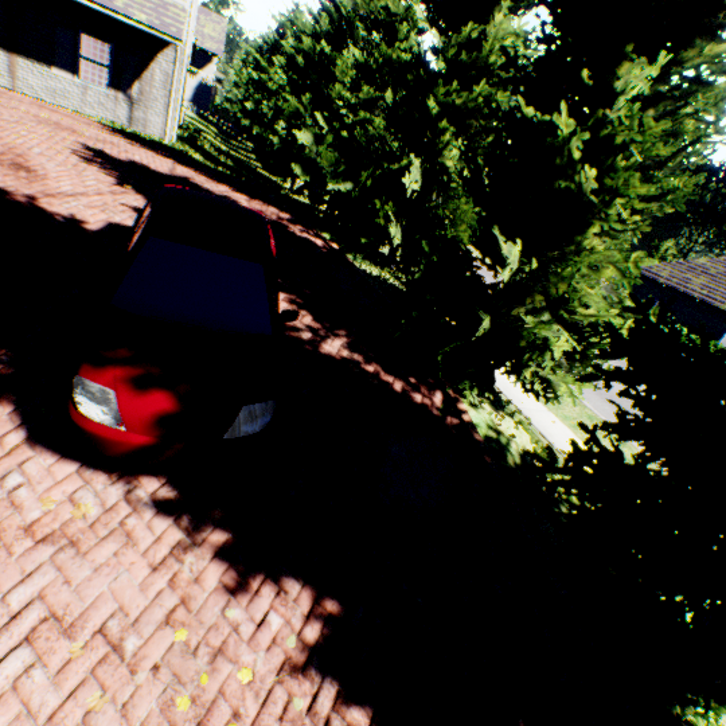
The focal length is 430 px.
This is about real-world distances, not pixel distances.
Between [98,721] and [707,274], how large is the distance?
31379mm

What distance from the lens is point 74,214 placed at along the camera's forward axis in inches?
293

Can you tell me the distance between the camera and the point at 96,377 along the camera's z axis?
3.91 meters

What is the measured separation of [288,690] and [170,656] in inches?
36.2

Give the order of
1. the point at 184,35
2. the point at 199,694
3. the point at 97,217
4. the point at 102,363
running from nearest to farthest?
the point at 199,694, the point at 102,363, the point at 97,217, the point at 184,35

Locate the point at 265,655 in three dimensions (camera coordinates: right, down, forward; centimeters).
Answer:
(-76, 232, 347)

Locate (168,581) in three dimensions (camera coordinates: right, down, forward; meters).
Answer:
(-1.58, 1.80, 3.65)

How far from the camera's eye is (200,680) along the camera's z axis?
320 cm

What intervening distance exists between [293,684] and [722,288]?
2915 cm

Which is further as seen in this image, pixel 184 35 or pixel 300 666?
pixel 184 35

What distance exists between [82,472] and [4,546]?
0.78 meters

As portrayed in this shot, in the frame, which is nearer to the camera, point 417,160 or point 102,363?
point 102,363

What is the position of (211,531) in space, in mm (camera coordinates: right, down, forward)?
(-1384, 1570, 4102)

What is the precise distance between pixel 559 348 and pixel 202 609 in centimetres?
547

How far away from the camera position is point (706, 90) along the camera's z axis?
19.7 feet

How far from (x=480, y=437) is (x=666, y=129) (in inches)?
211

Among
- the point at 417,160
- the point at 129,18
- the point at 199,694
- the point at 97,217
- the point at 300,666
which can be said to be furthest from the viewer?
the point at 129,18

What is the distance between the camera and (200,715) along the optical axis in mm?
3062

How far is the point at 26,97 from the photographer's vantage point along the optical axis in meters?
15.3

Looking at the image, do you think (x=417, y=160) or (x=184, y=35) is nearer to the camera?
(x=417, y=160)

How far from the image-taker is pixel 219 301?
4.83 metres

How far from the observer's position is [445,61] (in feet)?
34.5

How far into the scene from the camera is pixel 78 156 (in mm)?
9708
